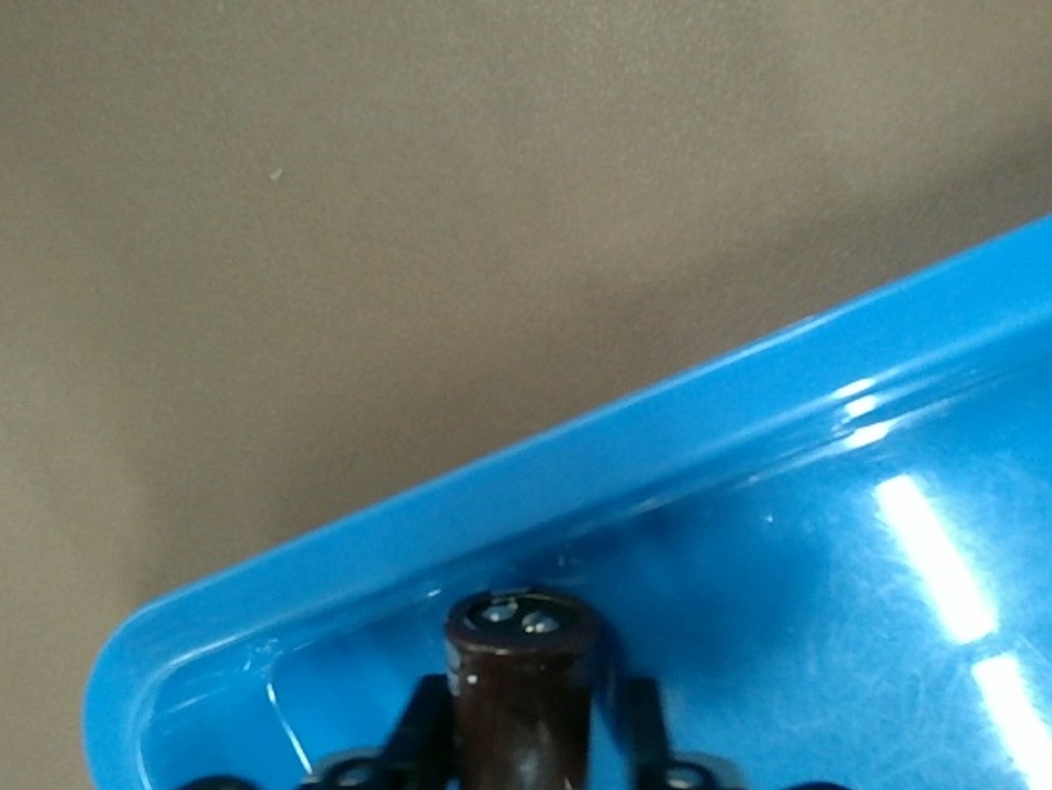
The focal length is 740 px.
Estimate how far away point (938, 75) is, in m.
0.124
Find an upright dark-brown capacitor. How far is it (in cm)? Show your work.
Position in the image: (520, 709)
Edges: (459, 751), (588, 751)
Size in pixels = 588 - 459 = 129 px
Actual size ≈ 2.3 cm
Distance from the camera = focal length * actual size / size in pixels = 740 * 2.3 / 129 = 13.2 cm
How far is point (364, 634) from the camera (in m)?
0.159
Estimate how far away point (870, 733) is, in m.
0.145
